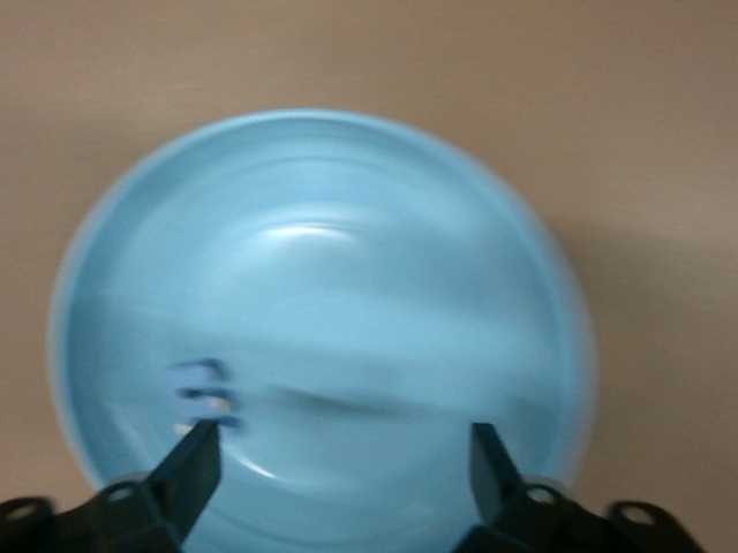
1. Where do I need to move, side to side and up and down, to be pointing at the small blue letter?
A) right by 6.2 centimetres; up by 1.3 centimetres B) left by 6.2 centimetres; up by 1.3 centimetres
B) left by 6.2 centimetres; up by 1.3 centimetres
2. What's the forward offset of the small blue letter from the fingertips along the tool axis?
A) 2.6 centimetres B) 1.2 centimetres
A) 2.6 centimetres
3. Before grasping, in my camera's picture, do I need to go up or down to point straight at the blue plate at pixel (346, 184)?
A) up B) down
A) up
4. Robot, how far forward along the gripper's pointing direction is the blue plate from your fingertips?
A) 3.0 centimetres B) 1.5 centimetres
B) 1.5 centimetres
